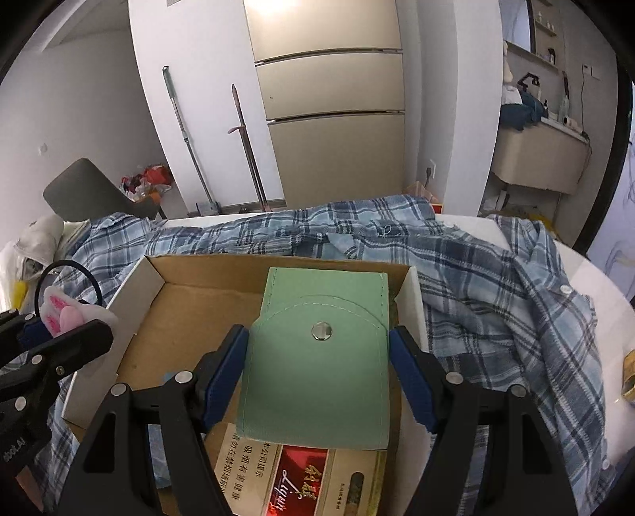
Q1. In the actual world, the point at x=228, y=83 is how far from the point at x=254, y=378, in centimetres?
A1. 150.6 centimeters

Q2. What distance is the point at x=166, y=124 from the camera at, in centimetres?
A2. 118.9 centimeters

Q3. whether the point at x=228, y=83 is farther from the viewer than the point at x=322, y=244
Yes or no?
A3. yes

